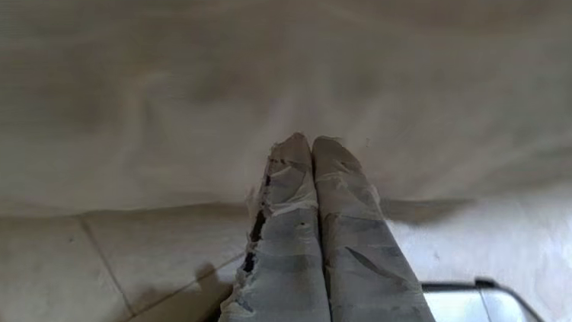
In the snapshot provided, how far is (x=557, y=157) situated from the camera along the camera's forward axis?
0.960ft

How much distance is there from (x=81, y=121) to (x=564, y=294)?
0.829m

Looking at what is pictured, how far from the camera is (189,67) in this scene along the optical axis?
177mm

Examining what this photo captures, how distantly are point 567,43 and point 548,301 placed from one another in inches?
26.87

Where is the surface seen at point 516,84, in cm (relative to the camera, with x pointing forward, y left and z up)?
(21.8, -9.9, 3.2)

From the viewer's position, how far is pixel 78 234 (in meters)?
0.600

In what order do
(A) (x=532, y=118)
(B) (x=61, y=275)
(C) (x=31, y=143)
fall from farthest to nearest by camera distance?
(B) (x=61, y=275), (A) (x=532, y=118), (C) (x=31, y=143)

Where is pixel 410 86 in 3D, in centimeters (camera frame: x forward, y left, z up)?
(19.8, -4.8, 2.9)

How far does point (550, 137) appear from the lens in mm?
268

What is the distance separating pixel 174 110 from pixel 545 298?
0.779 m

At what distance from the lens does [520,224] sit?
0.769 m

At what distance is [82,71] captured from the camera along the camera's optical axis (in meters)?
0.171

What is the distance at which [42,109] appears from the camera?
0.171 m

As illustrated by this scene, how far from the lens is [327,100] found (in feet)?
0.631

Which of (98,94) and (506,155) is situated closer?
(98,94)

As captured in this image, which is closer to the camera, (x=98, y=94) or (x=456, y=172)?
(x=98, y=94)

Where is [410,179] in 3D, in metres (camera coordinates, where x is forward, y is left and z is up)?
(0.285, -0.070, -0.011)

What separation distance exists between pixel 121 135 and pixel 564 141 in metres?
0.230

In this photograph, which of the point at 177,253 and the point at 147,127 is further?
the point at 177,253

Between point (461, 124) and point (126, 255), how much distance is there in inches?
19.13

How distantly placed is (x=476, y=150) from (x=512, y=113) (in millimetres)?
34

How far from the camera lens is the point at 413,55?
0.617 ft

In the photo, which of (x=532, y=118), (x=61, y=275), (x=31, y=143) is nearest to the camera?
(x=31, y=143)
